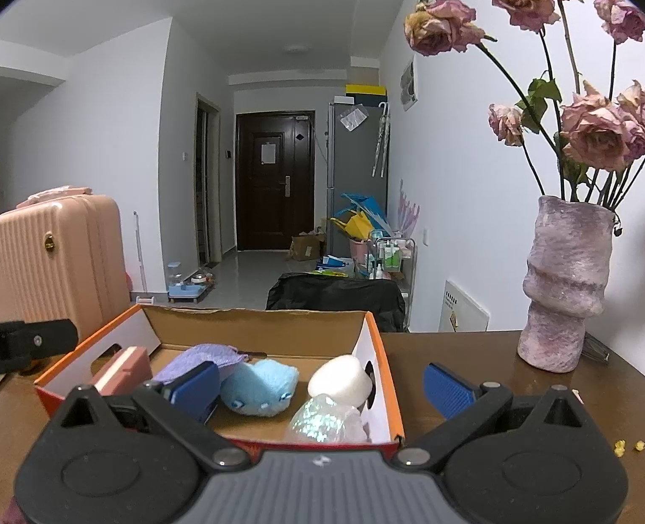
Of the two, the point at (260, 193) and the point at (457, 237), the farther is the point at (260, 193).
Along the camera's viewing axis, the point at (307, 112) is 4.3 m out.
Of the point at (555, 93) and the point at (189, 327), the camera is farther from the point at (189, 327).
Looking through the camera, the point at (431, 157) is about 1.6 m away.
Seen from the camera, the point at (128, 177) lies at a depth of 2.3 m.
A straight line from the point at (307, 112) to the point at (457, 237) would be 3.8 m long.
